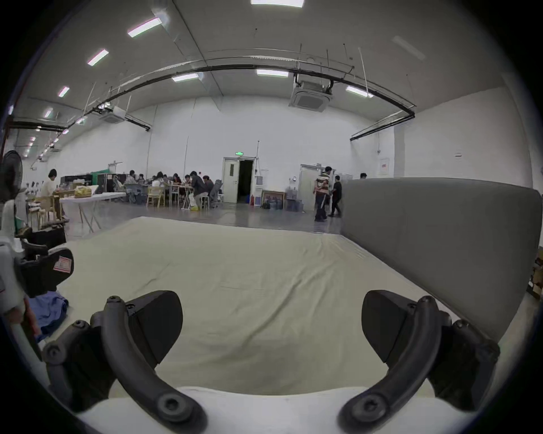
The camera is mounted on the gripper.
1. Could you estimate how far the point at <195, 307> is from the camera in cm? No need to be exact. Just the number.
39
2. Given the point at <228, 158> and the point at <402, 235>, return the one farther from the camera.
point at <228, 158>
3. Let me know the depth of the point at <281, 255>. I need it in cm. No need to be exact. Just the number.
84
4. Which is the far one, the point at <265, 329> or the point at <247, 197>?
point at <247, 197>
